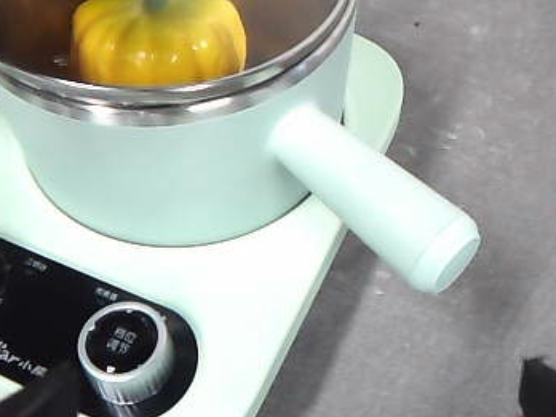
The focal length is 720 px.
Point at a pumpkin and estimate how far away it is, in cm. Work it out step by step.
Pixel: (160, 32)
Edges: (72, 27), (243, 27)
Size in the image = 243 - 72 = 171 px
Physical size ≈ 7.7 cm
Depth = focal length * physical size / size in the image = 720 * 7.7 / 171 = 32.4 cm
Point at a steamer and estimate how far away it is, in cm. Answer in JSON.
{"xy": [173, 168], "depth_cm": 26.8}
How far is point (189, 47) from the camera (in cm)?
31.9
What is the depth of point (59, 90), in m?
0.244
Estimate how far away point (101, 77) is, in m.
0.324
